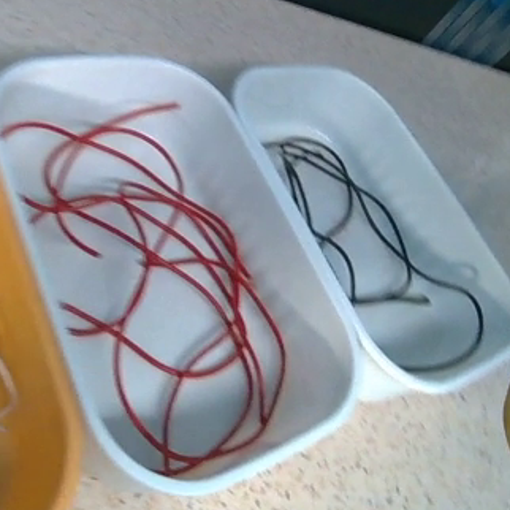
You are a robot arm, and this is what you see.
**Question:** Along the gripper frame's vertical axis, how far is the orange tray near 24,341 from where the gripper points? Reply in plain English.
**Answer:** It's 122 mm down.

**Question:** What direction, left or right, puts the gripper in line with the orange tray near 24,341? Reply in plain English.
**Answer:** Confirmed: left.

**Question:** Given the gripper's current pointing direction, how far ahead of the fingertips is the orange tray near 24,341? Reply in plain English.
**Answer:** Approximately 140 mm.

